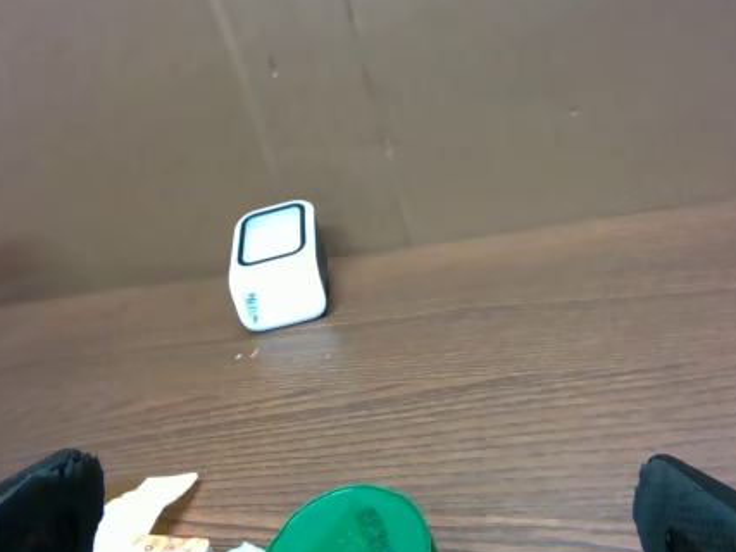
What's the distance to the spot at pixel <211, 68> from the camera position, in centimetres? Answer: 61.7 cm
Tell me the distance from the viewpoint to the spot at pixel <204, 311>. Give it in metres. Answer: 0.651 m
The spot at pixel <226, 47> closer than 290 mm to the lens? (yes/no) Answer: no
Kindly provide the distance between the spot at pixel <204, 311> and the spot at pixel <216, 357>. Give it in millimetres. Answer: 125 mm
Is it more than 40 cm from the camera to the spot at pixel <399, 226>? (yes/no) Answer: yes
